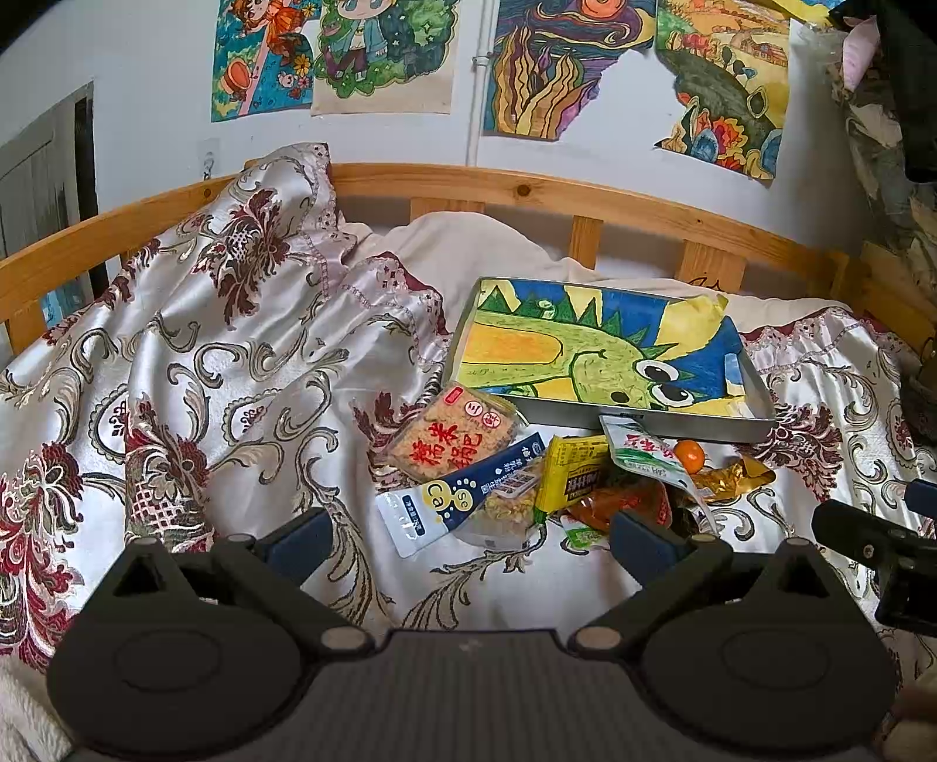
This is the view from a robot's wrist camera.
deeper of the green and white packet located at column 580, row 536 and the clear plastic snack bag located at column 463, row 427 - the clear plastic snack bag
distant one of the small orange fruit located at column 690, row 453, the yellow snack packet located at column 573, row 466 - the small orange fruit
